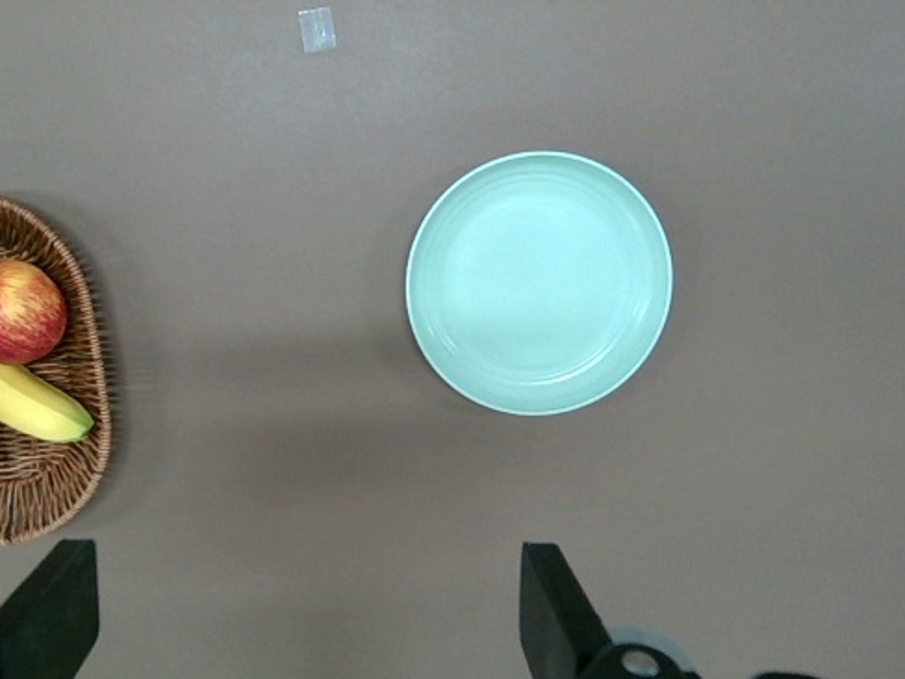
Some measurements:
How much space is there between your fingertips and the small pale scrap located at x=319, y=38? Answer in cm. Round it.
approximately 44 cm

Describe the move, relative to the hand, that would put the fingertips at the pale mint-green plate located at x=538, y=292. Answer in cm. Round it.
right by 15 cm, up by 2 cm, forward by 39 cm

